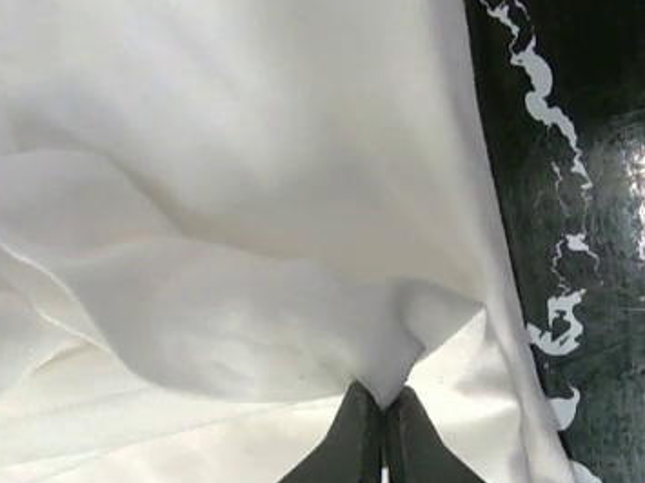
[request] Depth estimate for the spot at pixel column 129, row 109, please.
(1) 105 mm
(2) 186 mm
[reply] 2
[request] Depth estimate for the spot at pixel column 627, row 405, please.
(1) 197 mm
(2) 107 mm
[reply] 1
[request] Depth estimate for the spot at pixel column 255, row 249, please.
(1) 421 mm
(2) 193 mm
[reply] 2
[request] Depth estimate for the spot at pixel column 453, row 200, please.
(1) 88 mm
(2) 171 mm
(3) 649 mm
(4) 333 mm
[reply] 2
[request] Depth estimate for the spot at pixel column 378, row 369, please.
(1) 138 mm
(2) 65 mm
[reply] 1
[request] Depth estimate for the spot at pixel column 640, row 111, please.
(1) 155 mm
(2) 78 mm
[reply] 1
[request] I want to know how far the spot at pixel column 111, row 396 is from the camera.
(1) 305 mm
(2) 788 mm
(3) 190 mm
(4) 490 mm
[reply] 3
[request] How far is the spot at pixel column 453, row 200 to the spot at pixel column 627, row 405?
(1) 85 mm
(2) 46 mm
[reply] 1
